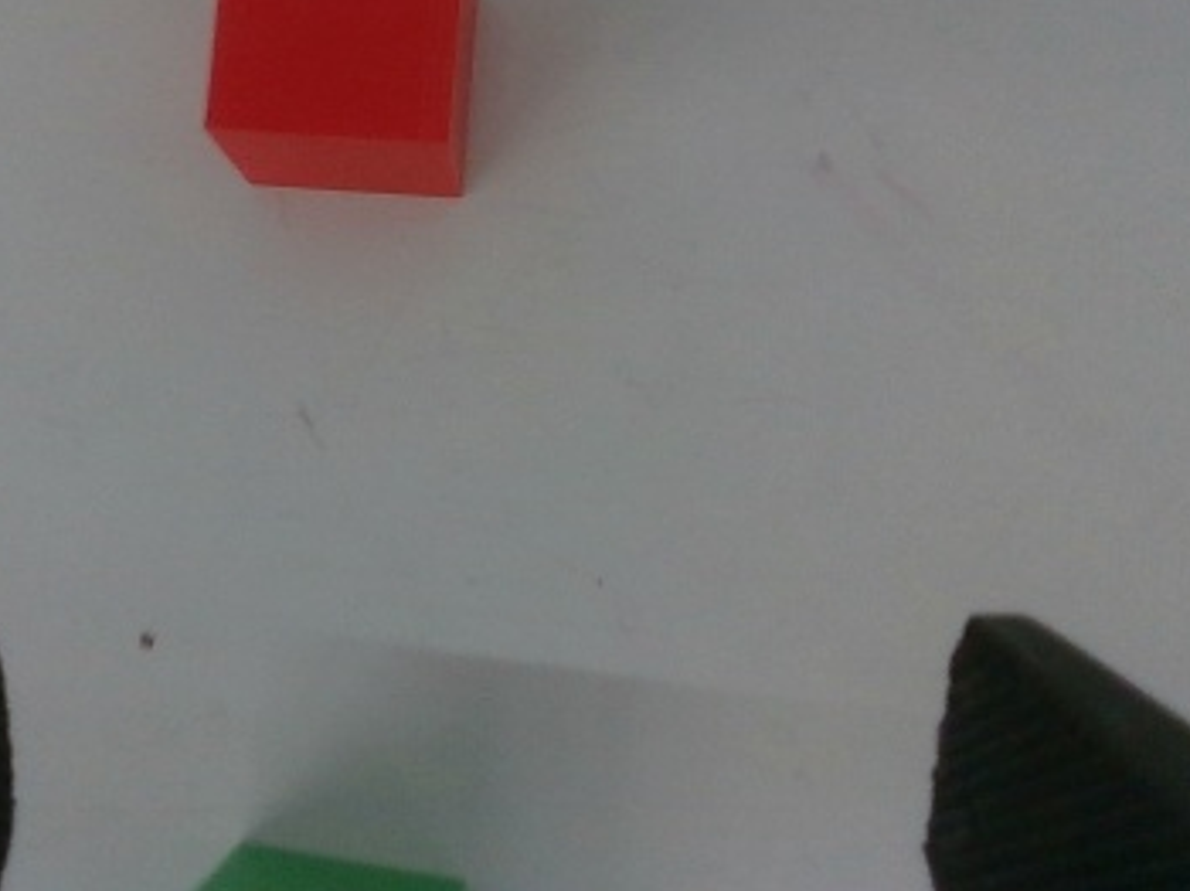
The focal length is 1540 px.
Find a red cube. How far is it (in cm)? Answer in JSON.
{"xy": [341, 59], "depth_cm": 30.1}
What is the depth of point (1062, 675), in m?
0.104
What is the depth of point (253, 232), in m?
0.353
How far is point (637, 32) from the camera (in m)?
0.352
